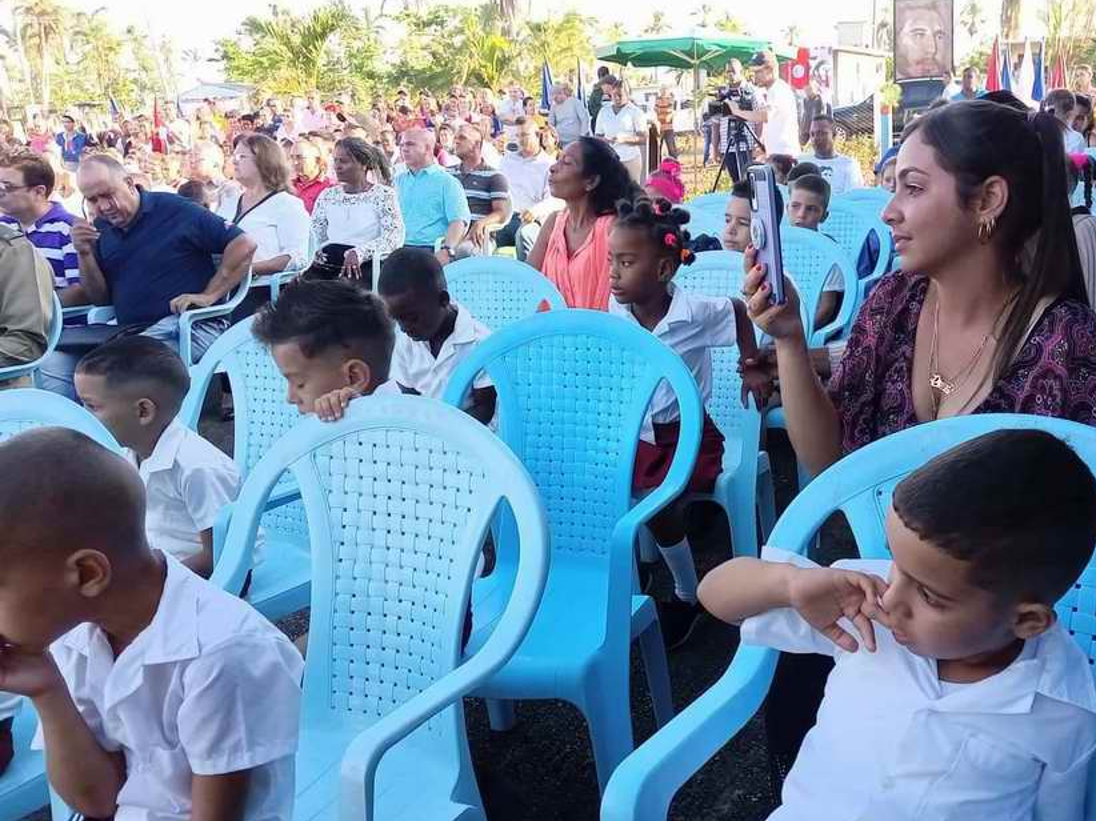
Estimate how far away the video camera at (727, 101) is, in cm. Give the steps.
Edges: (707, 103), (754, 103)
Physical size: about 29.7 cm
Apparent size = 754 - 707 = 47 px
Focal length: about 1040 px
Depth = focal length * physical size / apparent size = 1040 * 29.7 / 47 = 657.2 cm
